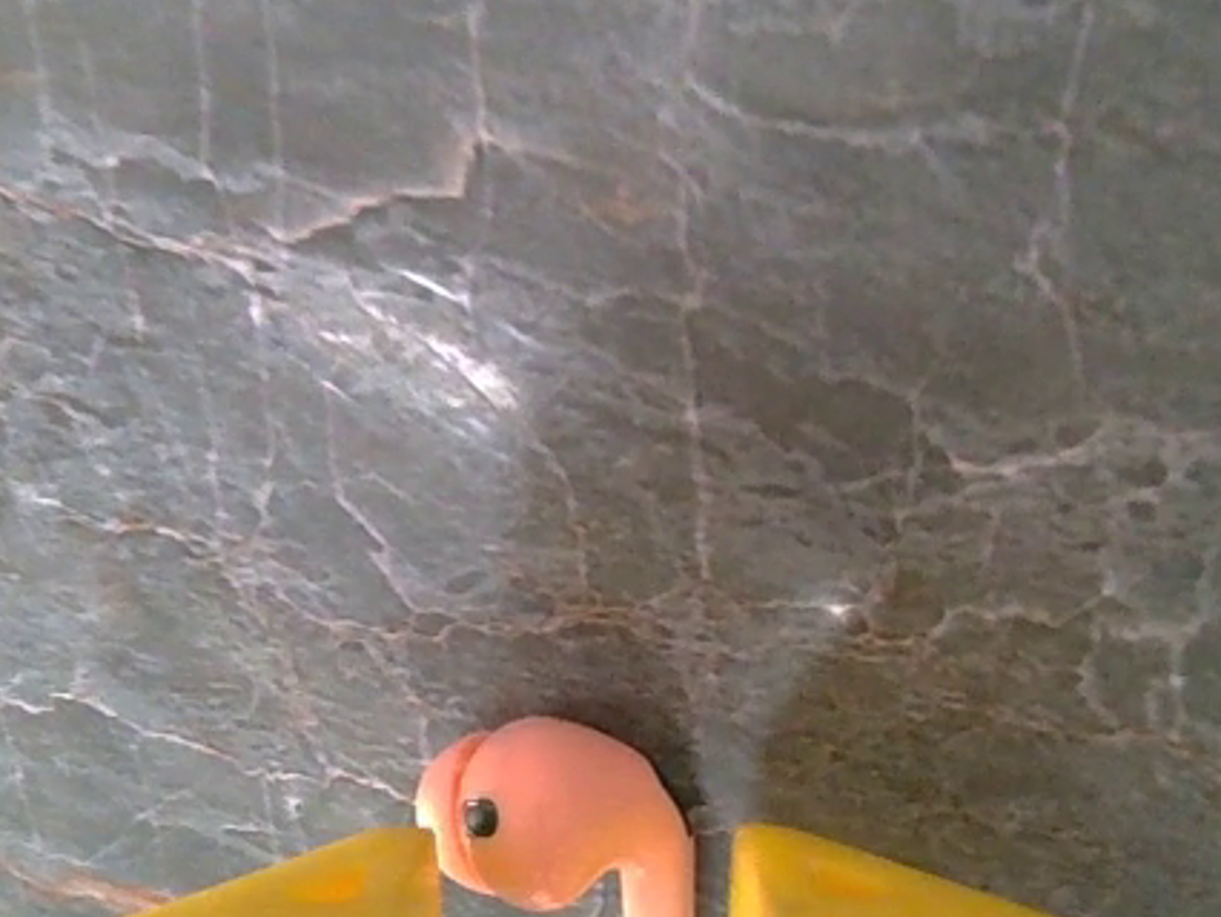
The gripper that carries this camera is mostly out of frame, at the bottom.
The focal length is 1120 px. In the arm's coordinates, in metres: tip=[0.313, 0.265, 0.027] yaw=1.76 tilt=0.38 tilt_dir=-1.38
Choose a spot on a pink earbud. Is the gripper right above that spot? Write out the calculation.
Pink earbud: pixel (543, 803)
Going straight down, the gripper lands at: (586, 879)
Offset right in the image ≈ -0.004 m
Offset up in the image ≈ 0.008 m
Image right, in the arm's axes = (cos(yaw), sin(yaw)) = (cos(1.76), sin(1.76)) = (-0.188, 0.982)
Image up, in the arm's axes = (-sin(yaw), cos(yaw)) = (-0.982, -0.188)
Move = offset right × image right + offset up × image up = -0.004 × (-0.188, 0.982) + 0.008 × (-0.982, -0.188) = (-0.007, -0.005) m
Target = tip + move = (0.313, 0.265) + (-0.007, -0.005) = (0.306, 0.260) m
Length of the move = √((-0.007)² + (-0.005)²) = 0.009 m
Lined up (within 0.02 m)? 0.009 < 0.02, so yes
